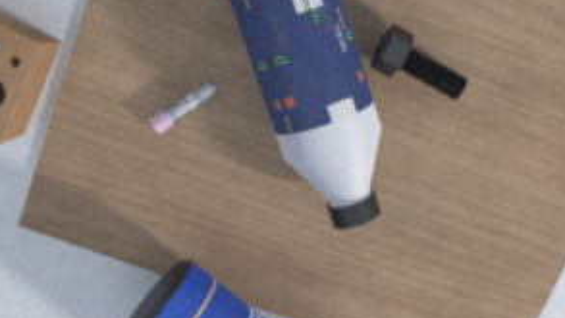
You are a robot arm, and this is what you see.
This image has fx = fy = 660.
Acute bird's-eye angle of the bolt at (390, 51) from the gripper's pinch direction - 30 degrees
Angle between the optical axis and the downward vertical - 11 degrees
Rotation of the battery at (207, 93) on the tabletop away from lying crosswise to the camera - 34 degrees
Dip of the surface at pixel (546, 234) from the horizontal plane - 0 degrees
